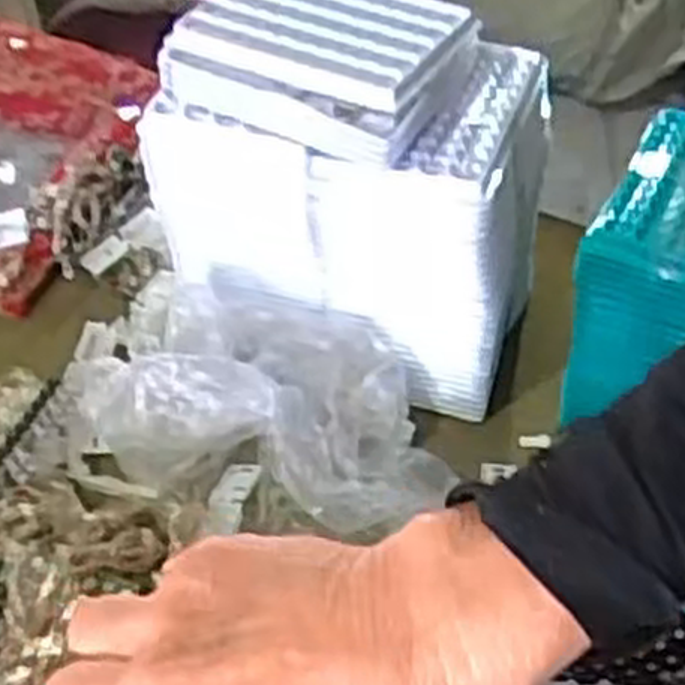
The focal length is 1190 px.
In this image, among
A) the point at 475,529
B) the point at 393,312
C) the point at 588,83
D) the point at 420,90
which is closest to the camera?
the point at 475,529

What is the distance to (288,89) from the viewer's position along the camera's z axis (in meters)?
0.581

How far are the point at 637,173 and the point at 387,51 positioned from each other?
5.82 inches

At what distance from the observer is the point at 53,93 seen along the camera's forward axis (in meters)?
0.907

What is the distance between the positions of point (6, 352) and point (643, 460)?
52.2 centimetres

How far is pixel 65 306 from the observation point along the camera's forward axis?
2.458ft

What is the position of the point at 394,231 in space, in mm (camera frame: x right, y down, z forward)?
(27, -55, 612)

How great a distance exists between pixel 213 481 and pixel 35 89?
0.390m

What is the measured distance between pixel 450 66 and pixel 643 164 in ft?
0.392

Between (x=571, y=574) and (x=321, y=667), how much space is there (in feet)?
0.218

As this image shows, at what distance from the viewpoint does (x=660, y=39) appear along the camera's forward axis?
5.970ft

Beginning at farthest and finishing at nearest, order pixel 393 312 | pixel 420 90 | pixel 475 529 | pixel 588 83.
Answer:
pixel 588 83, pixel 393 312, pixel 420 90, pixel 475 529

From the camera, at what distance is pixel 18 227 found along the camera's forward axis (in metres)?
0.779

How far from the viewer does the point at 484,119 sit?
611 mm

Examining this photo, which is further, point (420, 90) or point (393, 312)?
point (393, 312)

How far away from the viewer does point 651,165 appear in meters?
0.633

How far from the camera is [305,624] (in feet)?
0.976

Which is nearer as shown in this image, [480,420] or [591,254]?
[591,254]

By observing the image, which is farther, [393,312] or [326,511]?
[393,312]

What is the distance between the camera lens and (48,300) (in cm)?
75.3

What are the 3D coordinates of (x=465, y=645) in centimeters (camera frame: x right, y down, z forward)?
(3.0, 7.4, 28.5)

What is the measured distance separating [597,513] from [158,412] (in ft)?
1.170

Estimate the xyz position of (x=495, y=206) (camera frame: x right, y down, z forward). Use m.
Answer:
(0.075, -0.065, 0.585)
